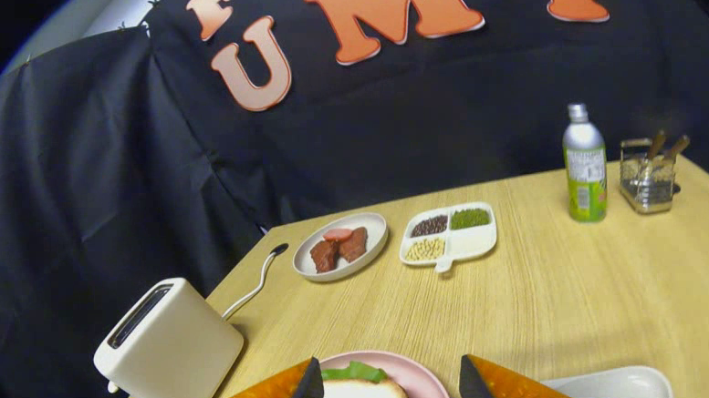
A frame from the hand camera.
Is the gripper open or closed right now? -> It is open
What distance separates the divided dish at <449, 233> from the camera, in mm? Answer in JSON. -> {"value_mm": 472}
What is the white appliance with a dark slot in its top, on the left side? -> A toaster
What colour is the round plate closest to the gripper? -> The plate is pink.
